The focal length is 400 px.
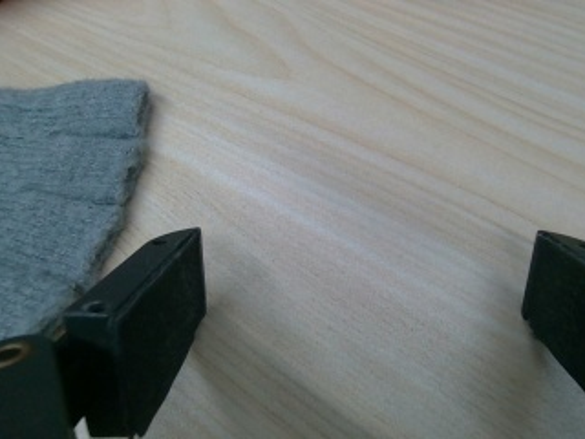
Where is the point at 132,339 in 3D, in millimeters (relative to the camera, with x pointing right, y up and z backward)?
(-24, -18, -63)

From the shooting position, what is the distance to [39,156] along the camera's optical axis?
13.4 centimetres

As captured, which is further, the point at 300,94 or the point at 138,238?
the point at 300,94

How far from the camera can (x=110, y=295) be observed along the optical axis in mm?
64

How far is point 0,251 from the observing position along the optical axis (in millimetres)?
119

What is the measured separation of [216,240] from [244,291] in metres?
0.018

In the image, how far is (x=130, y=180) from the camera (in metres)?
0.129

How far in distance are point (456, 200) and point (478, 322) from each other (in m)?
0.037

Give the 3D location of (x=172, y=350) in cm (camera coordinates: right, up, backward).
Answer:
(-2.2, -2.4, -7.6)

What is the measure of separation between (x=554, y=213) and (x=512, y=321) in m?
0.037

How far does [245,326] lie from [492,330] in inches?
2.52

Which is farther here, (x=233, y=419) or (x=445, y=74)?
(x=445, y=74)

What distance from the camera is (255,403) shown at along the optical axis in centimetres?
9.7

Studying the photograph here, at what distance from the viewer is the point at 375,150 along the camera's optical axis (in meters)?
0.127

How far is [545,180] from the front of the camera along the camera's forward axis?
0.383ft

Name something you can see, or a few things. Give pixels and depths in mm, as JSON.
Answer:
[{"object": "flat grey glove", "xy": [28, 211], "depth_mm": 124}]

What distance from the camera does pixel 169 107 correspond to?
14.4 centimetres

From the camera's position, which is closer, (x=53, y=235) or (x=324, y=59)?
(x=53, y=235)
